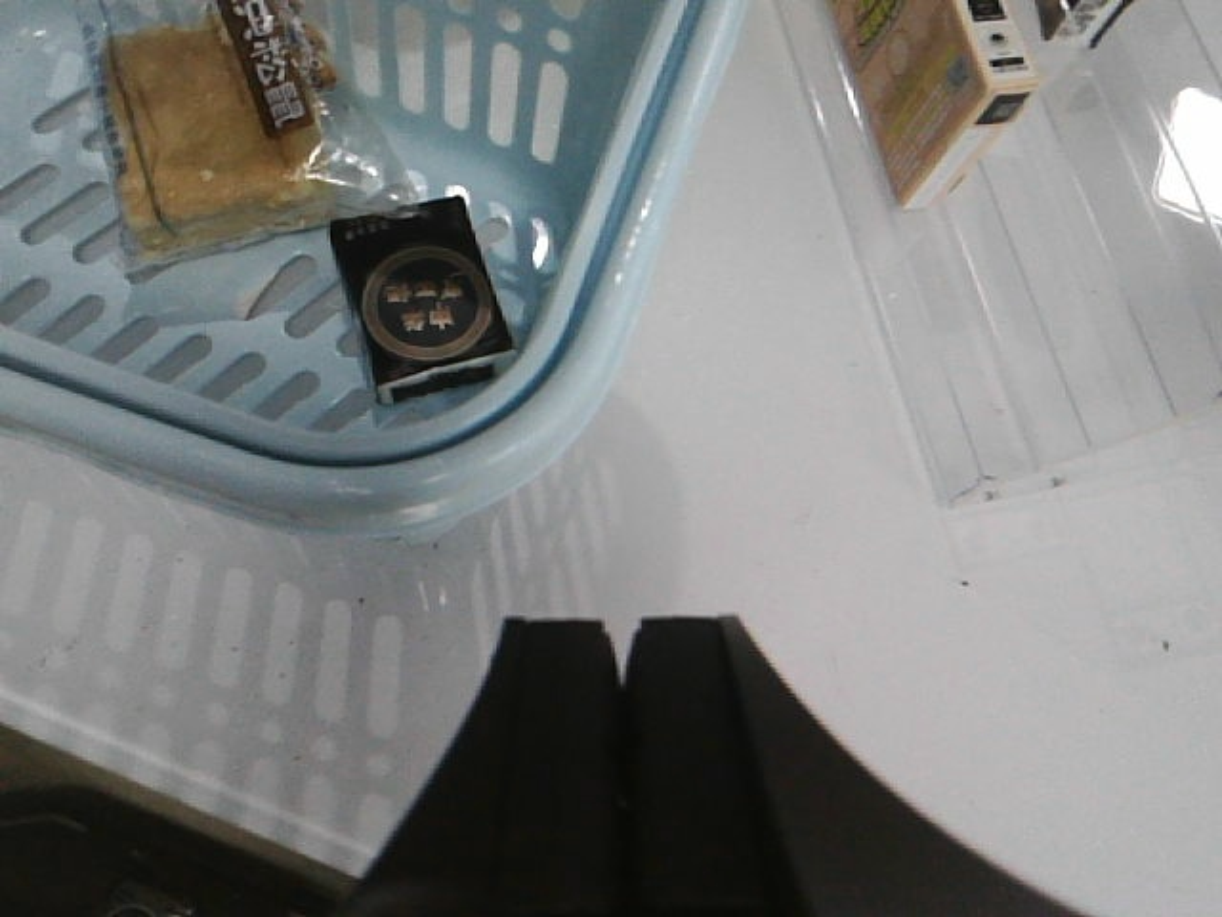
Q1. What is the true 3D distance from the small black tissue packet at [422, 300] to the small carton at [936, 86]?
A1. ~235mm

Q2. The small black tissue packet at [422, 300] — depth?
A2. ~366mm

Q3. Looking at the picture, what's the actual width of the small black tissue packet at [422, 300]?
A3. ~54mm

